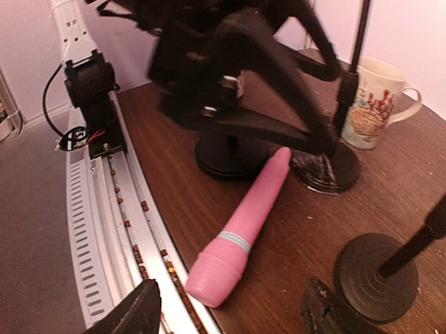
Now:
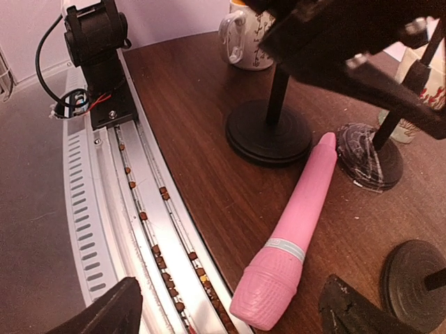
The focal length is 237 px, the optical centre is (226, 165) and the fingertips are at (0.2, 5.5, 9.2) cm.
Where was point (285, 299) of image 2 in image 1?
[229, 280]
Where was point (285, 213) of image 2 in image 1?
[234, 213]
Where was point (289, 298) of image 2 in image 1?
[234, 279]
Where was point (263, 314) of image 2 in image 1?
[210, 291]
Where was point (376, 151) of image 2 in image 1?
[329, 158]
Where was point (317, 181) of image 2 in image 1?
[265, 188]
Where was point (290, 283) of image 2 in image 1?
[234, 266]
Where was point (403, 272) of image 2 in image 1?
[356, 263]
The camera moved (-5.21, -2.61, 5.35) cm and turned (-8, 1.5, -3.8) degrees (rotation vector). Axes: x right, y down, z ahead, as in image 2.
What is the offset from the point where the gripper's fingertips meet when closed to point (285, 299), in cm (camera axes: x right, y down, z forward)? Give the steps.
In image 1: (229, 280)
Lens distortion: too large to triangulate
Depth ≈ 15.1 cm
Right of the camera ≈ 4.3 cm
Down from the camera ≈ 9.9 cm
Offset = (right, down, depth) - fingertips = (4.3, 9.9, 15.1) - (0.2, 5.5, 9.2) = (4.1, 4.4, 5.9) cm
If I closed now, would that point be between the fingertips? no
